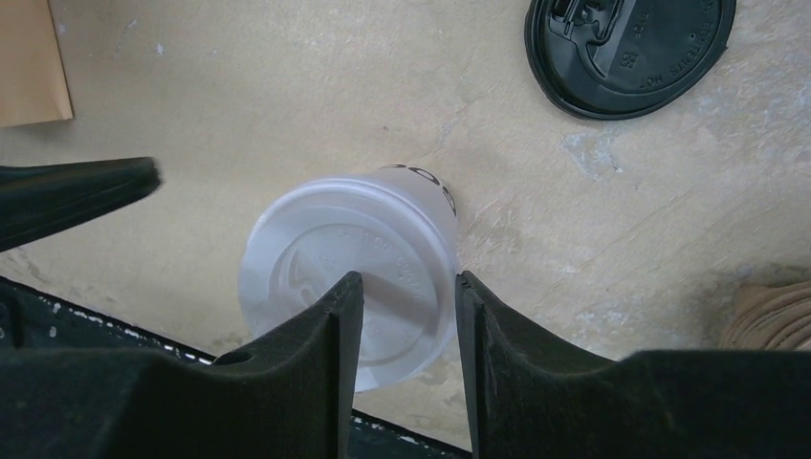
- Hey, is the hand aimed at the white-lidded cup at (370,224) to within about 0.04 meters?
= yes
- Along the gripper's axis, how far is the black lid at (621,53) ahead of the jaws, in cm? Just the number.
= 10.5
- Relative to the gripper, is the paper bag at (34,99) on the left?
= yes
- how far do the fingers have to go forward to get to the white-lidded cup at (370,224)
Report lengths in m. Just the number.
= 0.011
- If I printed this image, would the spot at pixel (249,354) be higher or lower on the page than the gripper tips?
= lower
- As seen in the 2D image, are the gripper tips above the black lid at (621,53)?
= no
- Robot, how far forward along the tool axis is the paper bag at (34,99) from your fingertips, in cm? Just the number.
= 15.0
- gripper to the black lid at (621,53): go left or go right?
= right
